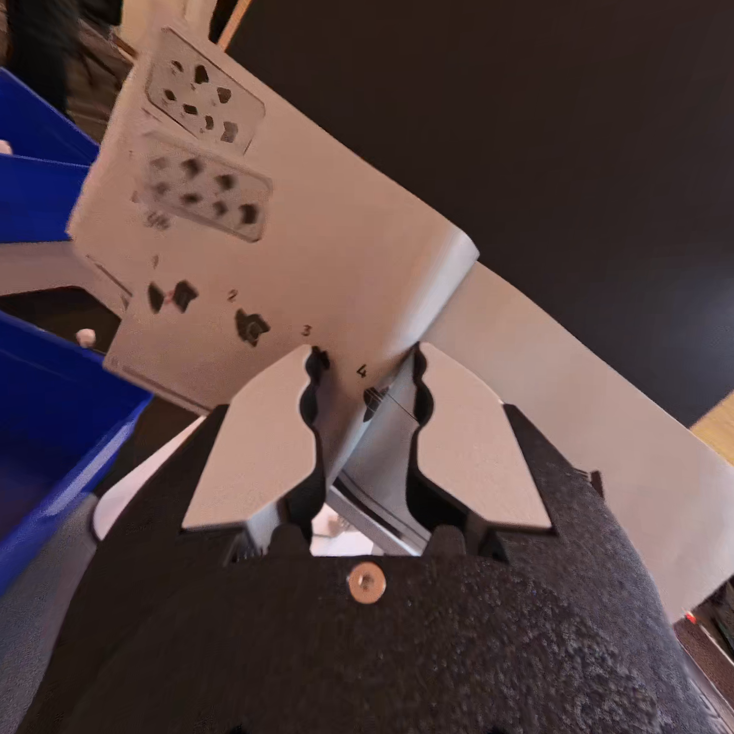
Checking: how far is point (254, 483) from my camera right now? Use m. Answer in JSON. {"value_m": 0.070}
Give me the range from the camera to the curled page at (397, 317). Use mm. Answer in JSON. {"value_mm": 131}
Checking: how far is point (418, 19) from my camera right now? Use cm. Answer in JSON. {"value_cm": 12.9}
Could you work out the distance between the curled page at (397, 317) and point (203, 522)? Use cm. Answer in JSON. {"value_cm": 9.8}
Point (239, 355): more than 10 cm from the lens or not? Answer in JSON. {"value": true}
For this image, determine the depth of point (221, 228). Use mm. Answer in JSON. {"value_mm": 144}
